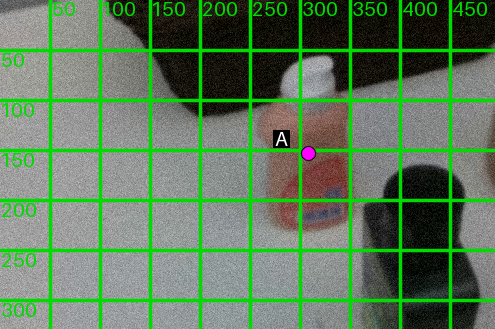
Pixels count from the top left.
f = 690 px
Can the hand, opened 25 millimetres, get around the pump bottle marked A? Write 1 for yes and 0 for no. 0
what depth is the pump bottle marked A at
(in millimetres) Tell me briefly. Somewhere near 398 millimetres.
